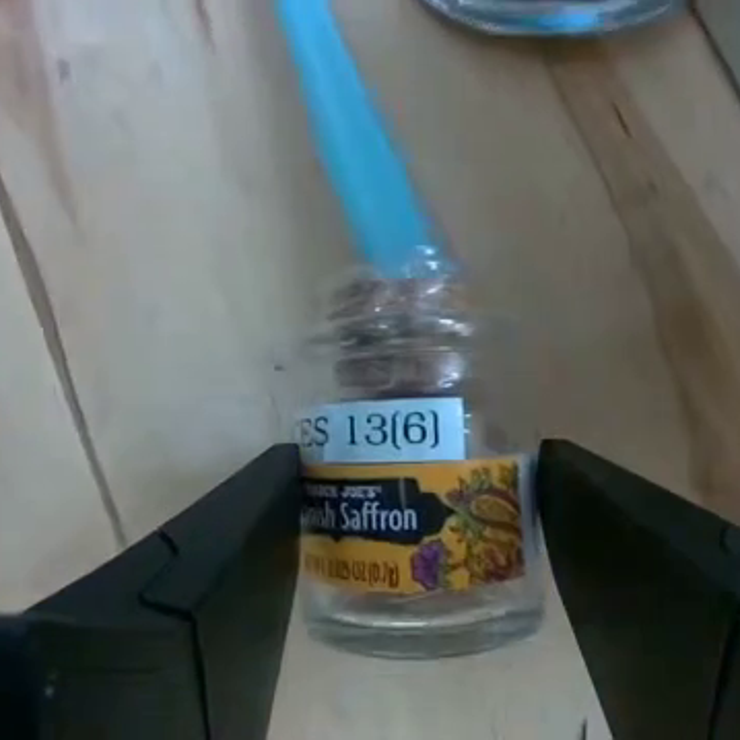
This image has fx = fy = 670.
Prompt: Suppose you skip the blue handle @ x=355, y=151 except when it is nearer the camera than the saffron jar @ x=415, y=522. Do you skip the blue handle @ x=355, y=151?
Response: Yes

Prompt: Turn the image a quarter turn counterclockwise. Which of the saffron jar @ x=415, y=522 or the blue handle @ x=355, y=151 would then be further left?
Response: The blue handle

